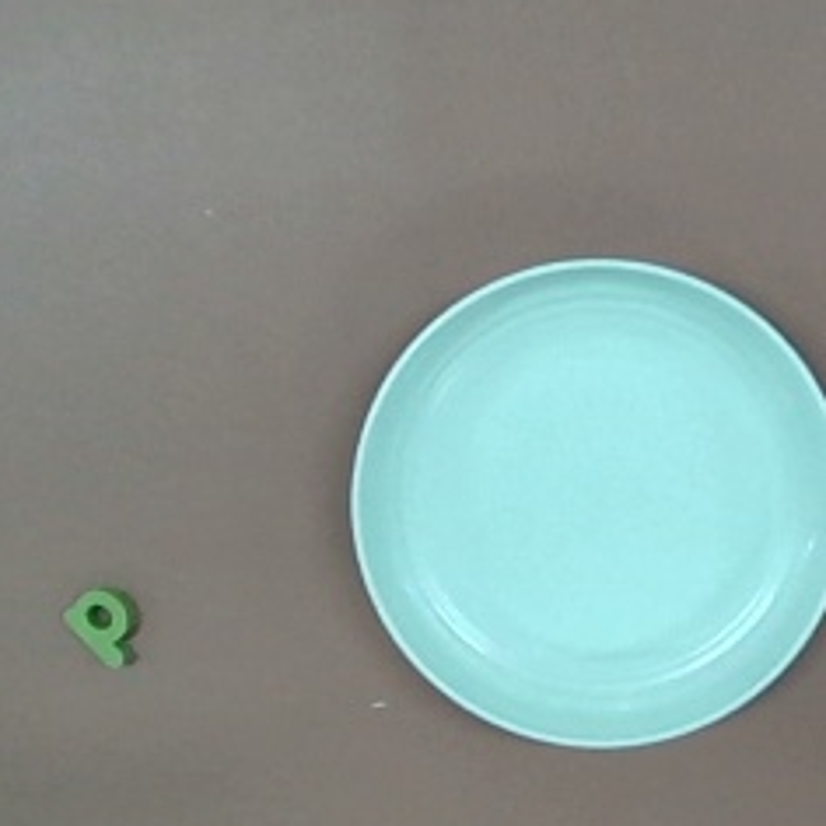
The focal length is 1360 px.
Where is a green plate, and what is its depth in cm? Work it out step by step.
Location: (603, 502)
Opposite edges: (600, 260), (600, 747)
Size in the image = 747 − 260 = 487 px
Physical size ≈ 19.9 cm
Distance from the camera = focal length × physical size / size in the image = 1360 × 19.9 / 487 = 55.6 cm
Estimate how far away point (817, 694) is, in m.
0.576
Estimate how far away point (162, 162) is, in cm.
54.4
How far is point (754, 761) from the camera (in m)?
0.583
